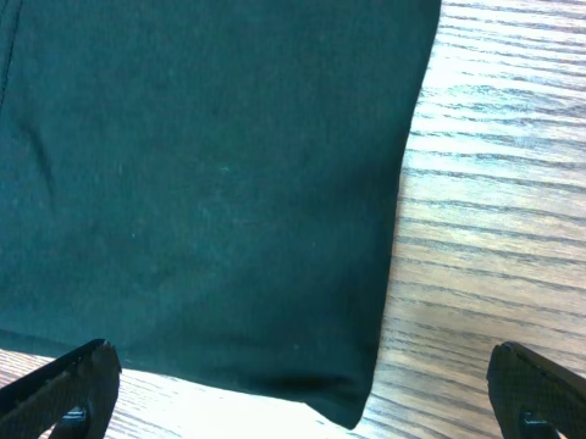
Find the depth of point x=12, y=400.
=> roughly 6.5 centimeters
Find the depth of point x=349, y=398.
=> roughly 18.1 centimeters
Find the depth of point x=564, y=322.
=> roughly 15.9 centimeters
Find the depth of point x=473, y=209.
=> roughly 16.4 centimeters
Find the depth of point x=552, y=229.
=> roughly 15.7 centimeters
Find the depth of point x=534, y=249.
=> roughly 16.0 centimeters
